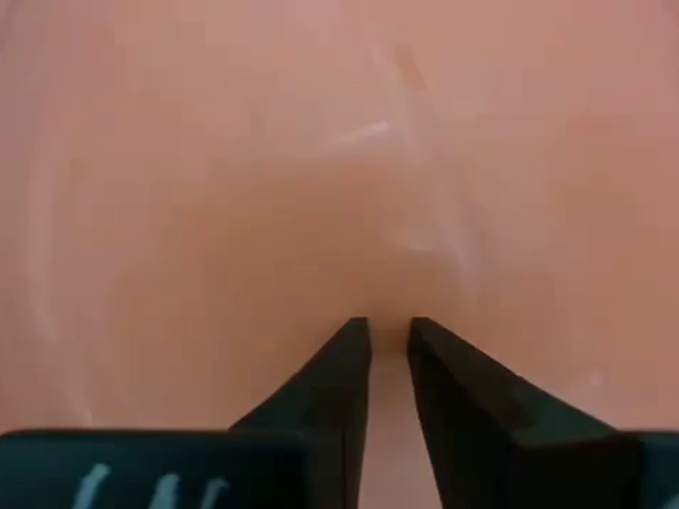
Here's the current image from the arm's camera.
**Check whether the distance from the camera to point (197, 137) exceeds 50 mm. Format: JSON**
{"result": true}

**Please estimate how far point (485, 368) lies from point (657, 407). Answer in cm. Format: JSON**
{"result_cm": 6.7}

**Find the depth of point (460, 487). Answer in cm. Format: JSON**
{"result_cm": 7.2}

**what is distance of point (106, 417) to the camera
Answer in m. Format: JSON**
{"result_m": 0.107}

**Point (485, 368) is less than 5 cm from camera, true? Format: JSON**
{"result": false}

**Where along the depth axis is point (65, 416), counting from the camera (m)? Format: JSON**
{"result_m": 0.106}

